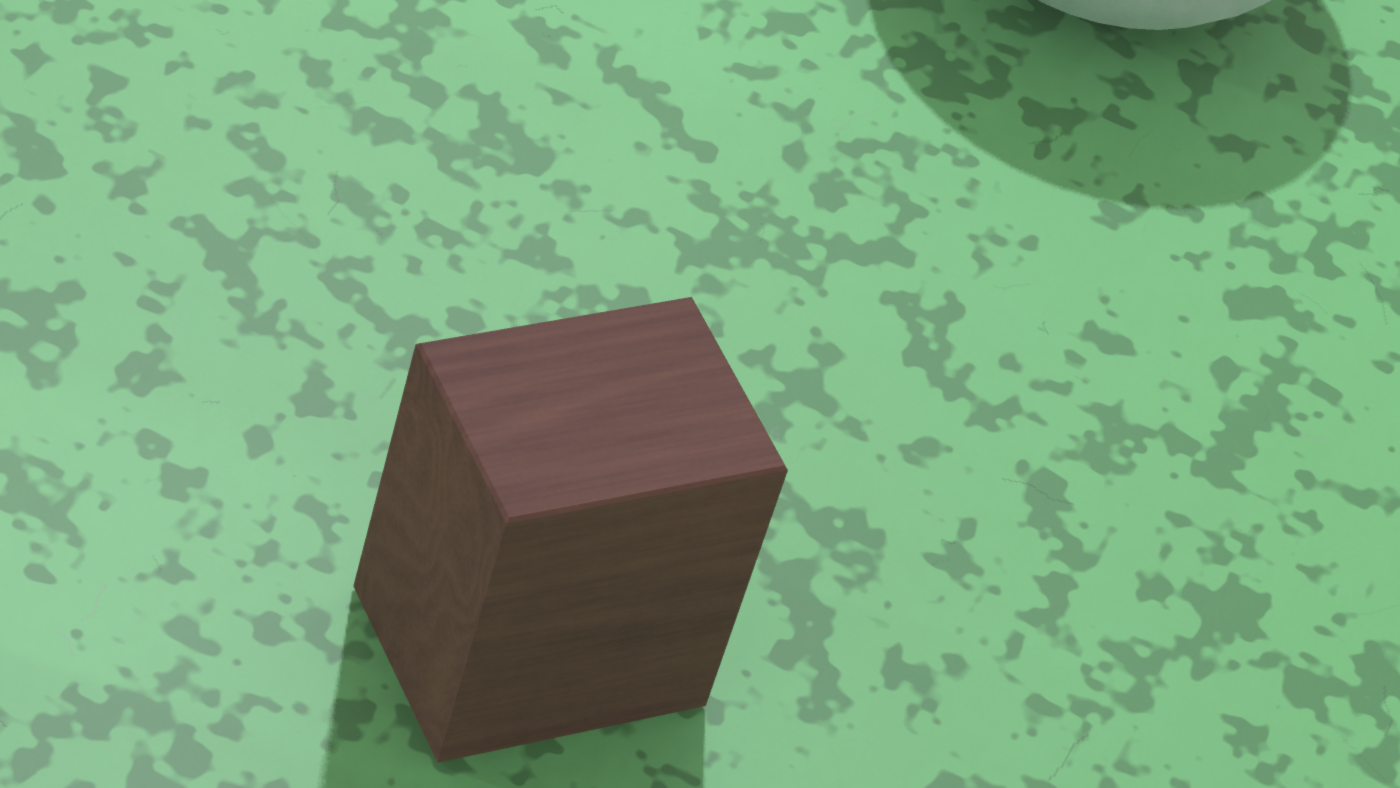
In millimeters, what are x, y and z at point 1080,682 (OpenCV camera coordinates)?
(59, 45, 741)

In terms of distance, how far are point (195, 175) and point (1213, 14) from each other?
18.1cm

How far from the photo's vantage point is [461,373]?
0.680 m

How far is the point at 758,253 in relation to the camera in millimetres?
790

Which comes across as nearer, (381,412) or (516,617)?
(516,617)

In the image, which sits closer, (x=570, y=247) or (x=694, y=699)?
(x=694, y=699)

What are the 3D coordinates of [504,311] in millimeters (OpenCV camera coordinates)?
(-31, -13, 768)

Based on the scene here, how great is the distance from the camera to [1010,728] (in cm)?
73.2

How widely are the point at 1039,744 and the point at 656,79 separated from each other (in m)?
0.148

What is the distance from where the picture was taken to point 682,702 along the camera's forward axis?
71.7cm

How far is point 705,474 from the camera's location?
0.677 m

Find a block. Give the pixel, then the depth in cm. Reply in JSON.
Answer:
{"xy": [565, 526], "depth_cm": 67.0}

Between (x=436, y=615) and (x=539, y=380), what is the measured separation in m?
0.039

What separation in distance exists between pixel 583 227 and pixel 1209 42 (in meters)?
0.133

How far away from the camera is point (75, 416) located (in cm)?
73.3

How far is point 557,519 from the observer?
2.191 ft

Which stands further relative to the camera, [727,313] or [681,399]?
[727,313]

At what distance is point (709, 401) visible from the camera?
27.05 inches
